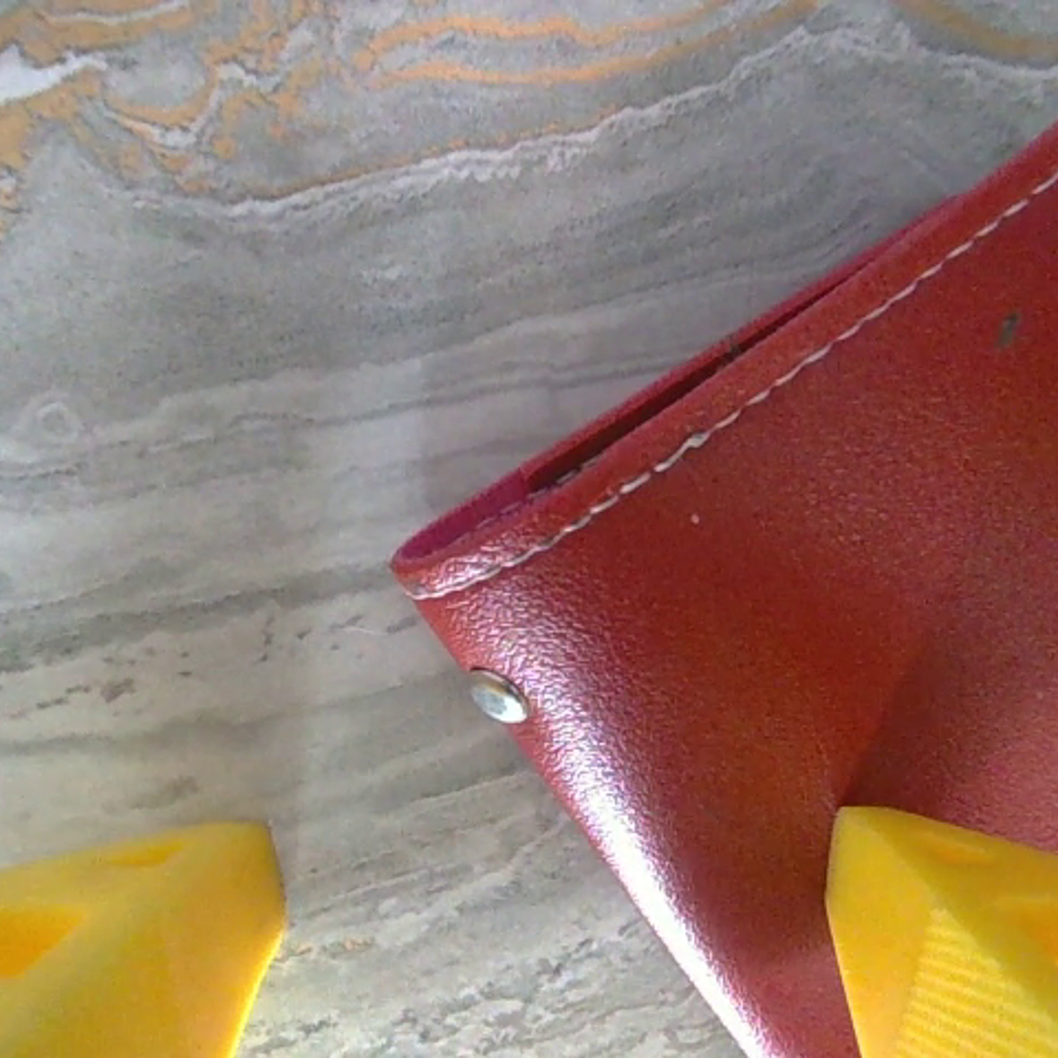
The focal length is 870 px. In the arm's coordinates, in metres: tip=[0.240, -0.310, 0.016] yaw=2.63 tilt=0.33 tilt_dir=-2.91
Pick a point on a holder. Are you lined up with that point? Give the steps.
Holder: pixel (849, 574)
Going straight down, the gripper lands at: (529, 829)
Gap right in the image: about 0.026 m
Gap up in the image: about 0.033 m
Image right, in the arm's axes = (cos(yaw), sin(yaw)) = (cos(2.63), sin(2.63)) = (-0.872, 0.490)
Image up, in the arm's axes = (-sin(yaw), cos(yaw)) = (-0.490, -0.872)
Move = gap right * image right + gap up * image up = 0.026 * (-0.872, 0.490) + 0.033 * (-0.490, -0.872) = (-0.039, -0.016) m
New position = tip + move = (0.240, -0.310) + (-0.039, -0.016) = (0.201, -0.326) m
Distance to move = sqrt((-0.039)^2 + (-0.016)^2) = 0.042 m
Lined up (within 0.02 m)? 0.042 >= 0.02, so no
